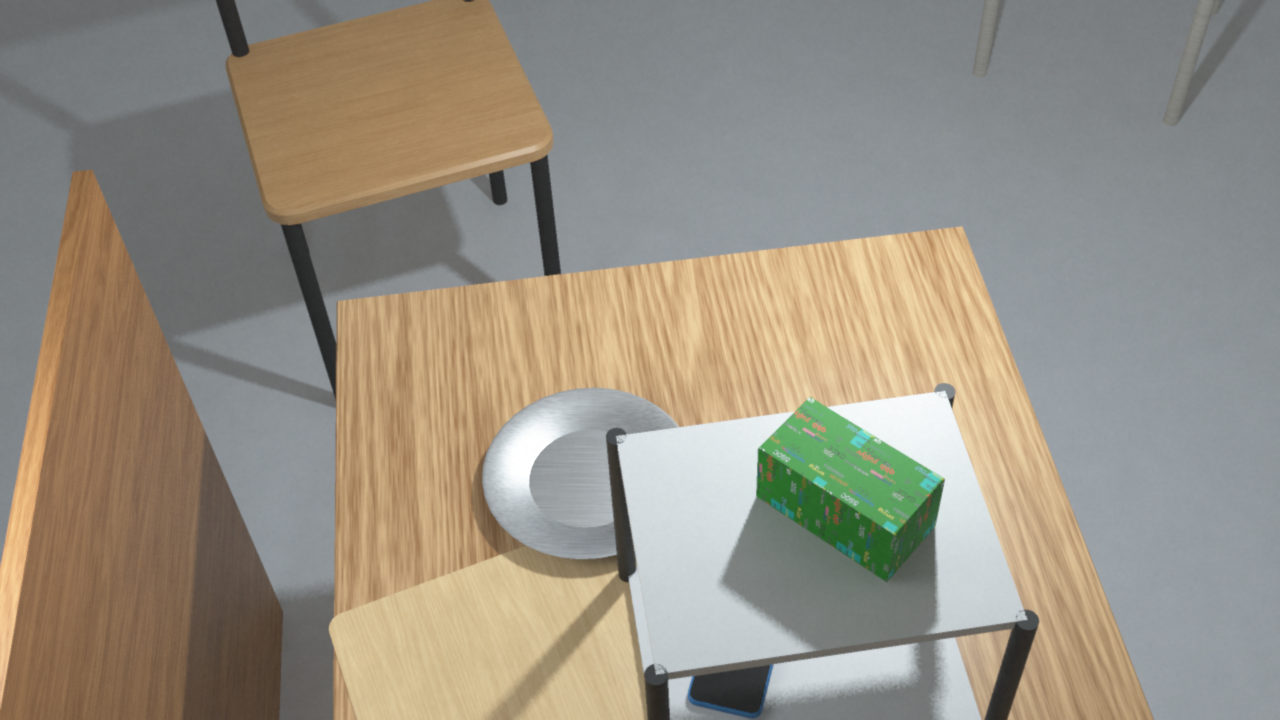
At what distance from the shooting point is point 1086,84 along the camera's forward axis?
115.27 inches

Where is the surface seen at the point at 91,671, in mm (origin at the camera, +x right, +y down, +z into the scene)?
(-502, 285, 1345)

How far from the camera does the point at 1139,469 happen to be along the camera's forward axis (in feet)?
7.609

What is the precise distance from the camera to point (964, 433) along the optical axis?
5.083ft

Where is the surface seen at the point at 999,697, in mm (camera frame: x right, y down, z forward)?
(301, 283, 1231)

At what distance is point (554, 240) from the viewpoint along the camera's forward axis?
7.677 ft

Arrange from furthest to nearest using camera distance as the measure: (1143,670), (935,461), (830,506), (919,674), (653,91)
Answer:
(653,91)
(1143,670)
(919,674)
(935,461)
(830,506)

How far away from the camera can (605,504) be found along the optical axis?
150.2cm

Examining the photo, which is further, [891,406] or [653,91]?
[653,91]

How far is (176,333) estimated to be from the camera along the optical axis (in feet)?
8.488

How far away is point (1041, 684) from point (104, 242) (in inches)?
41.04

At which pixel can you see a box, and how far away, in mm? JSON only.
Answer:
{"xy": [848, 488], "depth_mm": 1152}

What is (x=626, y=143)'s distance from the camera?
2.867 metres

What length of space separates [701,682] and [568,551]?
195 mm

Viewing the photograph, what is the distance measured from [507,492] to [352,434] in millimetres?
196

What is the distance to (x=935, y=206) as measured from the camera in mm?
2720

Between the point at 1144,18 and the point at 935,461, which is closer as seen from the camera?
the point at 935,461

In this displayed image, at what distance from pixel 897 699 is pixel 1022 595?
177 millimetres
